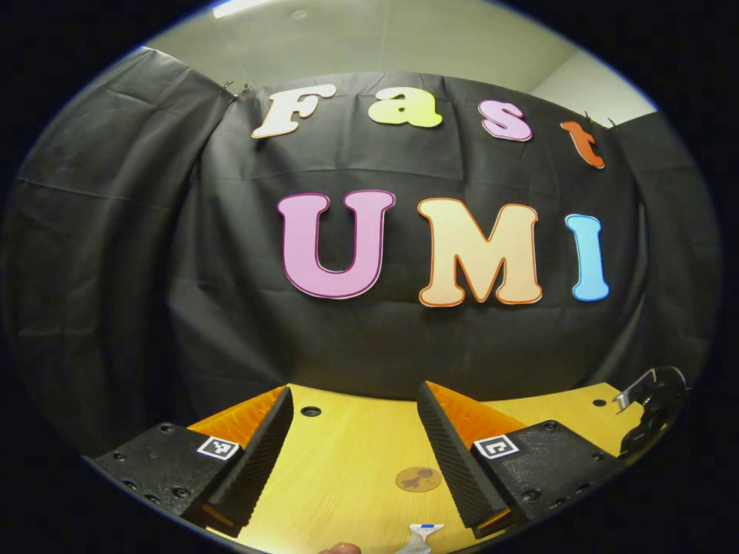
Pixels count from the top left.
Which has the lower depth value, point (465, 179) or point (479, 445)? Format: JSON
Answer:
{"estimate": "point (479, 445)"}
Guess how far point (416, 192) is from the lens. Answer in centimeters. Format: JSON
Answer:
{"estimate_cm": 59.3}
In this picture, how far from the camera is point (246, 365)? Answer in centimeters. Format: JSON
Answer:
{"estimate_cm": 61.1}
